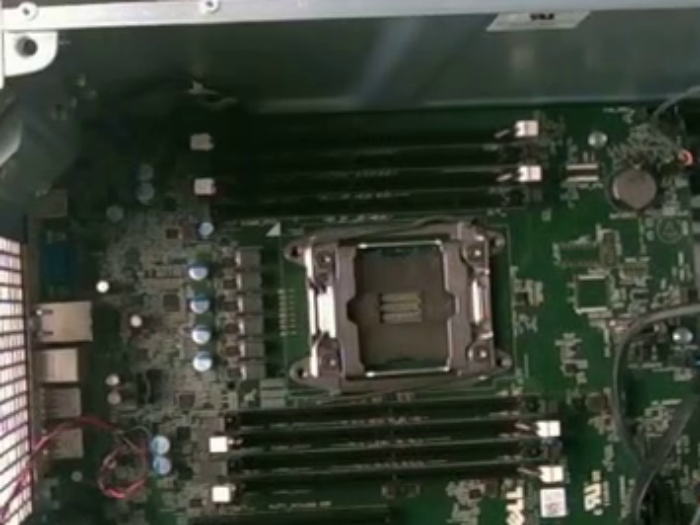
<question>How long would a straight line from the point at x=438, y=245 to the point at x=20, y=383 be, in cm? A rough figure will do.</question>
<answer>As the crow flies, the point at x=438, y=245 to the point at x=20, y=383 is 19 centimeters.</answer>
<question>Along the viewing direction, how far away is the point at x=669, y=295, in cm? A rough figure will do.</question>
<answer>From the viewpoint of this photo, the point at x=669, y=295 is 39 centimeters away.</answer>
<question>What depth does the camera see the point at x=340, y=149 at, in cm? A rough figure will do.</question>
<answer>From where the picture was taken, the point at x=340, y=149 is about 36 centimeters away.</answer>
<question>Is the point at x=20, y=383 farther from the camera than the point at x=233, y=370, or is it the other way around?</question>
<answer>Between the point at x=20, y=383 and the point at x=233, y=370, the one lying at greater depth is the point at x=233, y=370.</answer>
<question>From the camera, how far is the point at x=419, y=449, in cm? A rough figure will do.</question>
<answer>The point at x=419, y=449 has a depth from the camera of 36 centimeters.</answer>
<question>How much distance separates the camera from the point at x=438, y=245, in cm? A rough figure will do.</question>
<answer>Looking through the camera, the point at x=438, y=245 is about 37 centimeters away.</answer>
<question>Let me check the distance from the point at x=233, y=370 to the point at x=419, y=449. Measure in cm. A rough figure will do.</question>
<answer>The estimated distance from the point at x=419, y=449 to the point at x=233, y=370 is 9 centimeters.</answer>
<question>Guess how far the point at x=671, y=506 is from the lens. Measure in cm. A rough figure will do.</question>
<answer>The distance from the camera to the point at x=671, y=506 is 37 centimeters.</answer>
